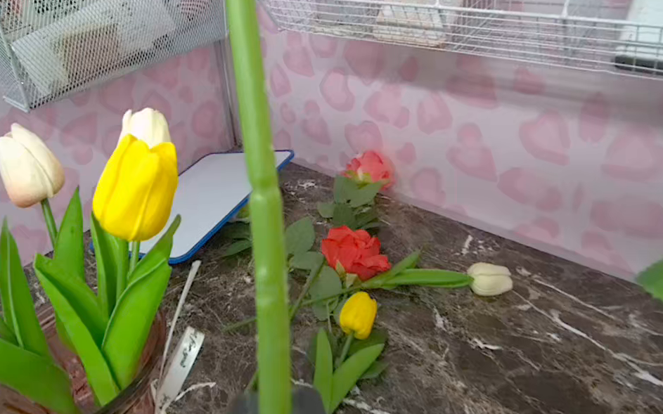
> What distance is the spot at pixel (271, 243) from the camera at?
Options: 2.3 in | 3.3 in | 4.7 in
3.3 in
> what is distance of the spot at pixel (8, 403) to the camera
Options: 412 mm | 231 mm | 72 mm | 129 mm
231 mm
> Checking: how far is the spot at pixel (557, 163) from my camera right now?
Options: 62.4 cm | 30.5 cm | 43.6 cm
62.4 cm
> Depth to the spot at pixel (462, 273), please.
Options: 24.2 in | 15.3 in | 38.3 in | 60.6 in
24.2 in
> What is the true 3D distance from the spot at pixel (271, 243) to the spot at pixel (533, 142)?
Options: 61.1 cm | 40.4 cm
61.1 cm
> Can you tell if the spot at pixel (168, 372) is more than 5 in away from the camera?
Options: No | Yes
Yes
